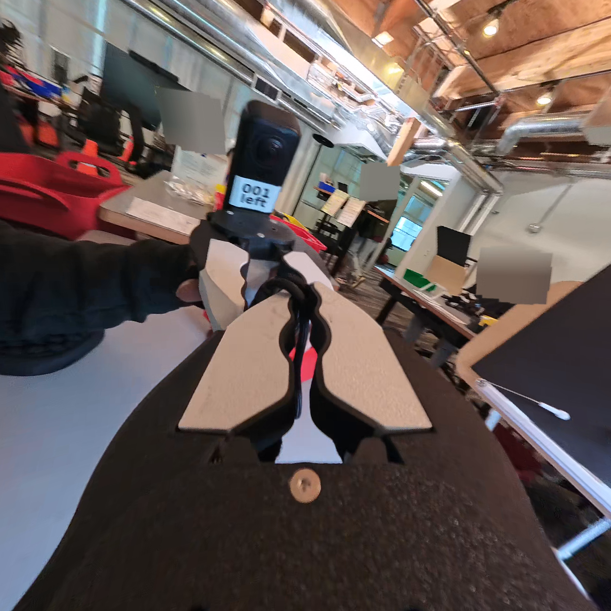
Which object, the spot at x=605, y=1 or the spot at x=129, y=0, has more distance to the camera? the spot at x=129, y=0
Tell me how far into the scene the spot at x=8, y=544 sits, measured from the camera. 18 cm
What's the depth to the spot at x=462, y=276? 190 cm
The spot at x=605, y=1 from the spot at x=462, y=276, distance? 281 cm
